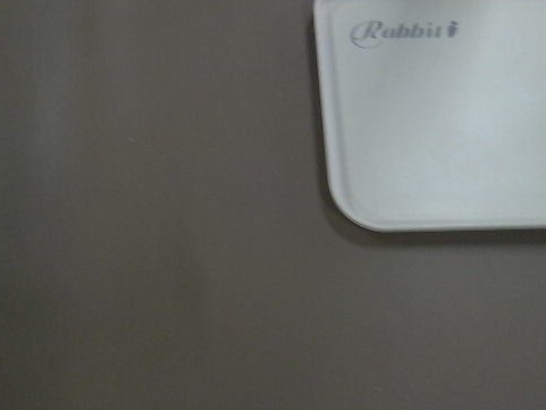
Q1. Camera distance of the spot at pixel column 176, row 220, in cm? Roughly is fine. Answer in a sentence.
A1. The z-distance from the camera to the spot at pixel column 176, row 220 is 36 cm.

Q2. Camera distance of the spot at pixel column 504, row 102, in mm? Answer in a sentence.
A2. The distance between the lens and the spot at pixel column 504, row 102 is 400 mm.

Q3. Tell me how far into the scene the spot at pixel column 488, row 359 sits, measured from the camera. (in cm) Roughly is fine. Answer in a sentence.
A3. Measured from the camera, the spot at pixel column 488, row 359 is 32 cm away.

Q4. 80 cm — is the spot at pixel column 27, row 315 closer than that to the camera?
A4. Yes.

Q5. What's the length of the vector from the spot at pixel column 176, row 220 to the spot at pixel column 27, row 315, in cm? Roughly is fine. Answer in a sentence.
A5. Taking depth into account, the spot at pixel column 176, row 220 and the spot at pixel column 27, row 315 are 11 cm apart.

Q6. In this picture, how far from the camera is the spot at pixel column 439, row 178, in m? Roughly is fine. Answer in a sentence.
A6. The range from the camera to the spot at pixel column 439, row 178 is 0.37 m.

